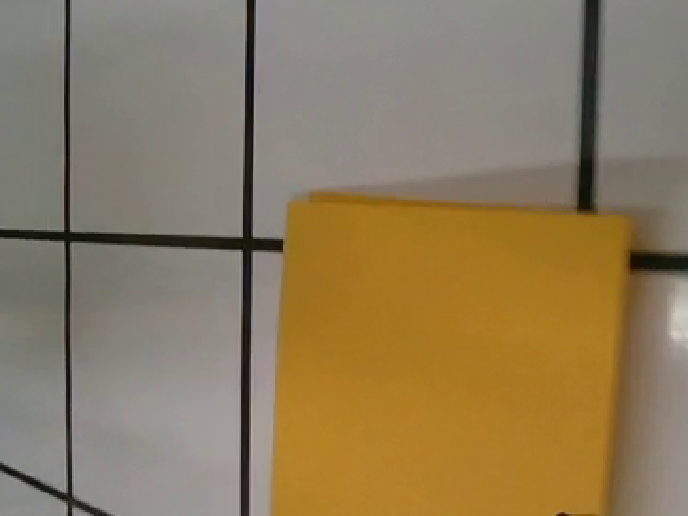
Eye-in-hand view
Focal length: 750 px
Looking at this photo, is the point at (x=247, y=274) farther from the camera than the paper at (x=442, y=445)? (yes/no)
yes
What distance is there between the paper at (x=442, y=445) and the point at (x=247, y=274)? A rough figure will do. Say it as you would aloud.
eight centimetres
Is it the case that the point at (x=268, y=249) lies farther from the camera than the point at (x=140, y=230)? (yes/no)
no
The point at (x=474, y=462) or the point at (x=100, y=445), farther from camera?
the point at (x=100, y=445)
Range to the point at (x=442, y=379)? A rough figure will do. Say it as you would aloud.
seventeen centimetres
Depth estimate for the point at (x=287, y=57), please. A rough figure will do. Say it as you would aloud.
twenty centimetres
